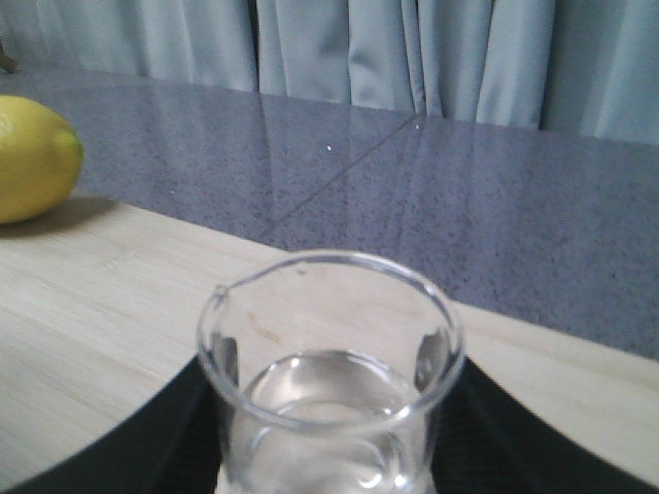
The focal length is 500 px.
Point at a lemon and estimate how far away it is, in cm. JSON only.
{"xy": [31, 159], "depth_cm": 25.2}
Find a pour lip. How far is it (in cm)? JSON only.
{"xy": [221, 293], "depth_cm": 10.5}
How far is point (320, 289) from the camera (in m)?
0.114
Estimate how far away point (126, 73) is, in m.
0.718
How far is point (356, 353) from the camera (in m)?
0.123
